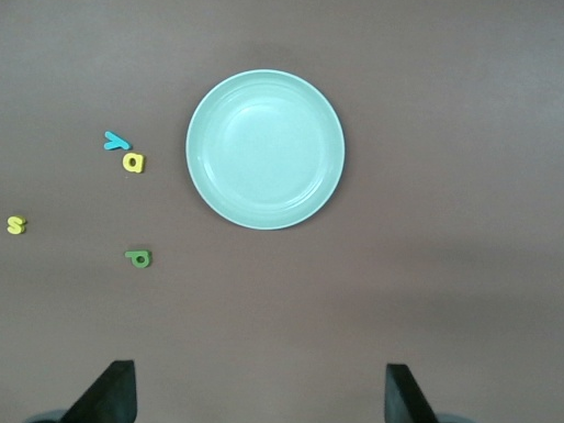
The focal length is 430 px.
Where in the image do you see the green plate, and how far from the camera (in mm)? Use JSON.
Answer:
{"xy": [267, 151], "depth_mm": 555}

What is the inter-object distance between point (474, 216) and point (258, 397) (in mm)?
406

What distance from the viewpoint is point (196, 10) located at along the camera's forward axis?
530mm

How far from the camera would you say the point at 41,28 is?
542 mm

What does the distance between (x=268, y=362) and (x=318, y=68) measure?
41.4 centimetres

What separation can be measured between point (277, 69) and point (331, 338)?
37.7cm

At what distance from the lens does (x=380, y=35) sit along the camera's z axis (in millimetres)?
526

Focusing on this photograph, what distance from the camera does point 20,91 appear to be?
0.56m

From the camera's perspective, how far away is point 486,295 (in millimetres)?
584

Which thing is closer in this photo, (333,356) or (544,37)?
(544,37)

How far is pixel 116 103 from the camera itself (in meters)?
0.56

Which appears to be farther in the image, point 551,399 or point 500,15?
point 551,399

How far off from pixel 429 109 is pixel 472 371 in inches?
15.04

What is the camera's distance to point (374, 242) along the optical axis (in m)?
0.58

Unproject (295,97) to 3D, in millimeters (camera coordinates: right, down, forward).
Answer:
(18, -143, 535)

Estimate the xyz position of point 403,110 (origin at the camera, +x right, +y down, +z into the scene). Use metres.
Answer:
(0.156, -0.129, 0.542)

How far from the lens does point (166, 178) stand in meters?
0.57

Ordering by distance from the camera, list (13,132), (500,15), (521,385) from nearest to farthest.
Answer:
1. (500,15)
2. (13,132)
3. (521,385)
